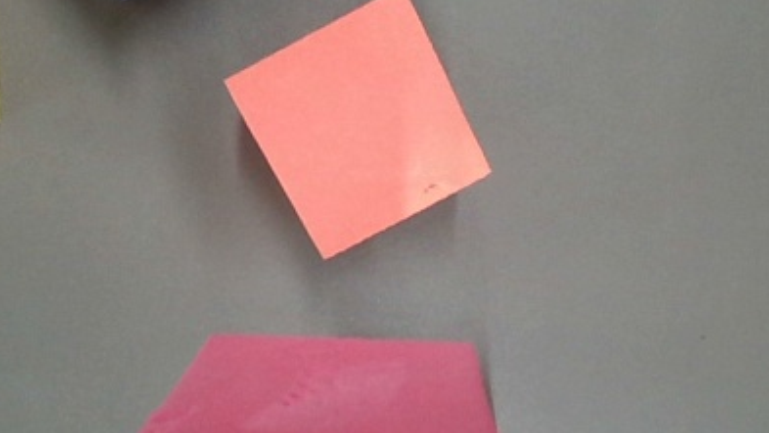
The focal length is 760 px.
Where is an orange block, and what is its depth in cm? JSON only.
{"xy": [359, 124], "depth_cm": 22.7}
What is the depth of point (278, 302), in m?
0.29
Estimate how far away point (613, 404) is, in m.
0.31
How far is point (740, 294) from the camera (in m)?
0.31
